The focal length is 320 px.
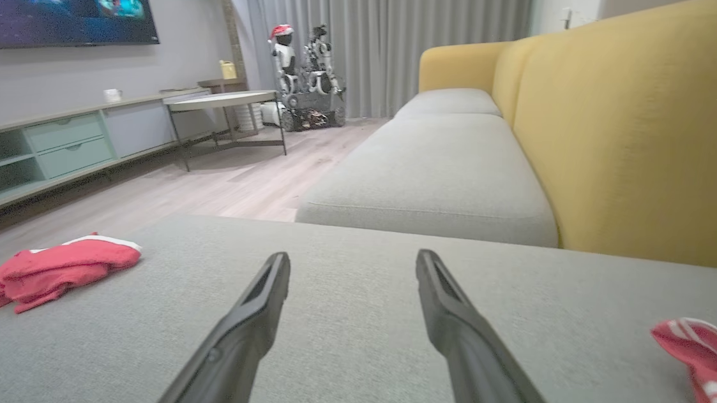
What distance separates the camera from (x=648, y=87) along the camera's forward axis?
45.1 centimetres

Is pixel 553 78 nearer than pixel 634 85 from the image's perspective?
No

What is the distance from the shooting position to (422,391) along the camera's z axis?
231 mm

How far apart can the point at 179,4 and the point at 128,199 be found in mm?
2139

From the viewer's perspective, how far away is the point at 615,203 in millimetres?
505

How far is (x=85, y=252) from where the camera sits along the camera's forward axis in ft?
1.35

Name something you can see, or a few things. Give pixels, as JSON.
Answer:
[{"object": "striped garment", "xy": [712, 363]}]

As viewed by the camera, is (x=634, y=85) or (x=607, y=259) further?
(x=634, y=85)

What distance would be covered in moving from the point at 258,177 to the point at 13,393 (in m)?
1.85

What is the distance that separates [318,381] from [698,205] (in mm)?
586

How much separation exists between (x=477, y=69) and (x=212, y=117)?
7.604 ft

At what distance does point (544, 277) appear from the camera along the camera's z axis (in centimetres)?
35.7

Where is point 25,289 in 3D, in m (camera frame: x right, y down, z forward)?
(-0.434, 0.112, 0.368)

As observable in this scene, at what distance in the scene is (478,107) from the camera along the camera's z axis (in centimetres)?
179.6

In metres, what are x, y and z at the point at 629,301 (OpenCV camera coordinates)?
(0.278, 0.102, 0.313)

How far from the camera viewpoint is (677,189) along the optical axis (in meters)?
0.46

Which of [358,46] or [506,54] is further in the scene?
[358,46]

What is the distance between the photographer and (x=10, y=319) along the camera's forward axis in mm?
349
